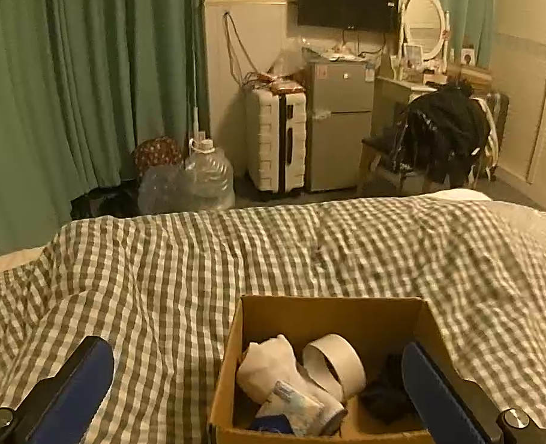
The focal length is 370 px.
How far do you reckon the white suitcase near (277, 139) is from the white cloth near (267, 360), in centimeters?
About 173.4 cm apart.

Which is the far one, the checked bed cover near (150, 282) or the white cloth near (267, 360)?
The checked bed cover, by depth.

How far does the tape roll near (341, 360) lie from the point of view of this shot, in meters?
Roughly 0.352 m from the viewpoint.

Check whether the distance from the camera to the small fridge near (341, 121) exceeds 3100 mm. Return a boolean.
false

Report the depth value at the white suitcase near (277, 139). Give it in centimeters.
The depth is 199.0 cm.

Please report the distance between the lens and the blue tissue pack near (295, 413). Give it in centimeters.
Depth: 31.7 cm.

